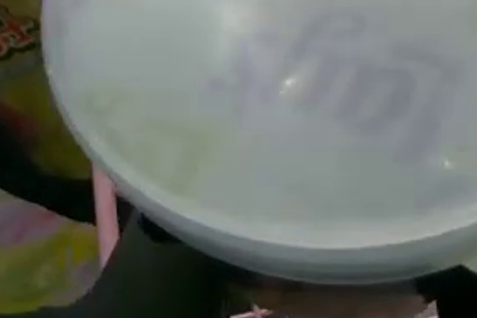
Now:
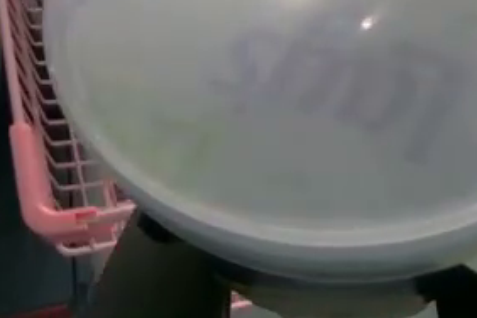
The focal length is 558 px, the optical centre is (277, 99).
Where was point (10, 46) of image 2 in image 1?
out of view
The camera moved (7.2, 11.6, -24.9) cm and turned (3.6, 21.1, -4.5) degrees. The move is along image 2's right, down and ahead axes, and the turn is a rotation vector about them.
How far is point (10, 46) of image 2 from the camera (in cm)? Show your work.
In image 1: out of view, so can't triangulate
Estimated depth ≈ 39.1 cm
